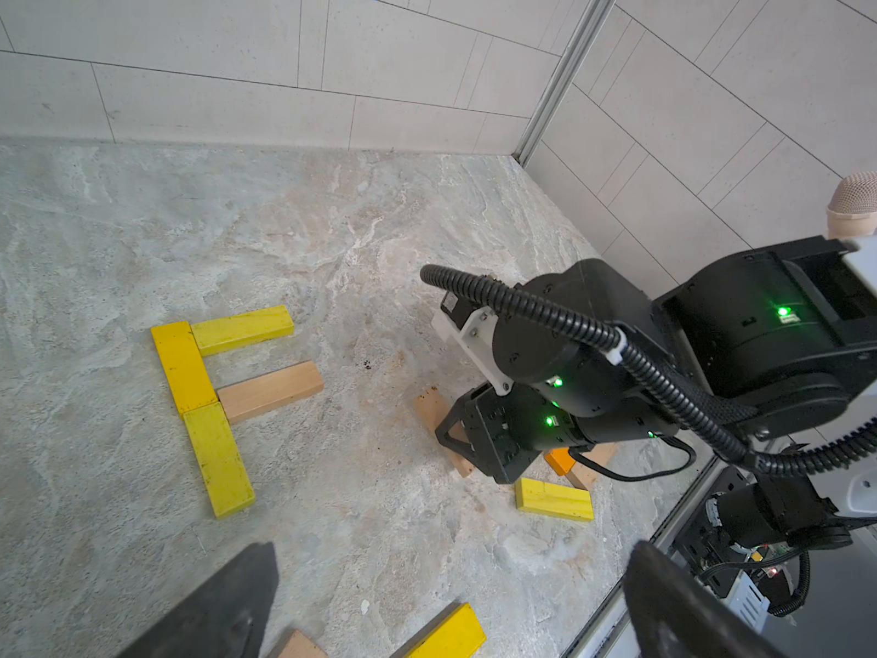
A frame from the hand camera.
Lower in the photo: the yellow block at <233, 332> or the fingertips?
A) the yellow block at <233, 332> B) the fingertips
B
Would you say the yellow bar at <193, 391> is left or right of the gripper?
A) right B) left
B
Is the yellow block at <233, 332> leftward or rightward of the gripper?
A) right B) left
B
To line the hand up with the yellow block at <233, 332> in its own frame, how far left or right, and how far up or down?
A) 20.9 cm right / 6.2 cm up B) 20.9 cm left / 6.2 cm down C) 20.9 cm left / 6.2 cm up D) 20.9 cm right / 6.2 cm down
B
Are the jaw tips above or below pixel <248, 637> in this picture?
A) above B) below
A
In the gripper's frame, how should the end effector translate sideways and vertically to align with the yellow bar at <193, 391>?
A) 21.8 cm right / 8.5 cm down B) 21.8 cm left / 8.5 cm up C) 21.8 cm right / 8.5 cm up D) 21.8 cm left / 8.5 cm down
D
